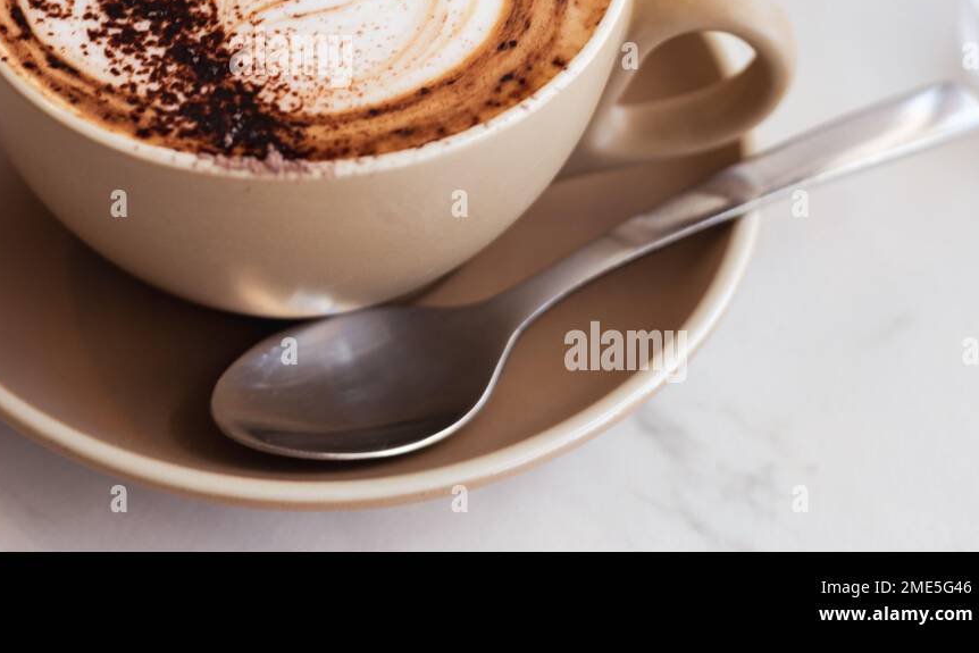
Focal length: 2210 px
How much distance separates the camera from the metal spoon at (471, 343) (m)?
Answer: Roughly 0.342 metres.
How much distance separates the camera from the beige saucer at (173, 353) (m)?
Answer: Roughly 0.344 metres.
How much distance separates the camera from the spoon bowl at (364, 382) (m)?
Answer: Roughly 0.338 metres.
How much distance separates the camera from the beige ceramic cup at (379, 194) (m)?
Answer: Roughly 0.315 metres.
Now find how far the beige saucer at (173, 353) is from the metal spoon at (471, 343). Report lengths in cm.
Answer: approx 4.6 centimetres
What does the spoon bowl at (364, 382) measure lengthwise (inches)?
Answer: Maybe 1.8 inches.
